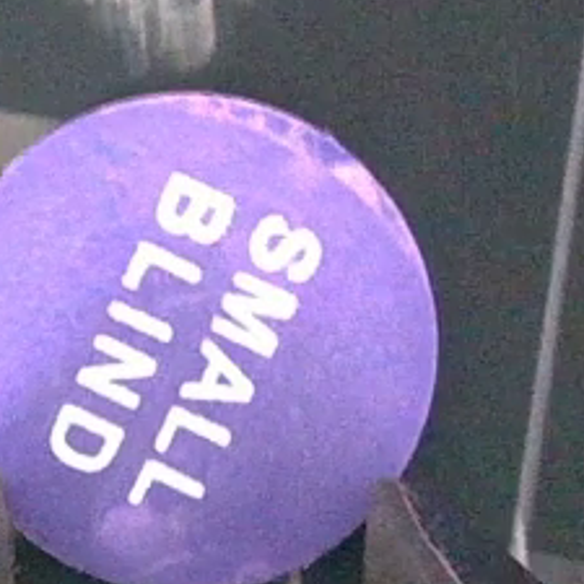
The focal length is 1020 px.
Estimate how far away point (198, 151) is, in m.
0.090
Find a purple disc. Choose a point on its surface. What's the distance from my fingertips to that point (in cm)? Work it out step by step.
Where the fingertips would meet: at (187, 533), depth: about 9.6 cm
Purple disc: at (188, 333), depth: about 8.9 cm
Forward = object depth - fingertip depth = 8.9 - 9.6 = -0.7 cm
Right of the fingertips: about 0.0 cm
Down from the fingertips: about -2.0 cm
Total distance = sqrt(forward^2 + right^2 + down^2) = sqrt((-0.7)^2 + 0.0^2 + (-2.0)^2) = 2.1 cm
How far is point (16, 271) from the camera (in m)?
0.091
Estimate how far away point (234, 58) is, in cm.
9.9
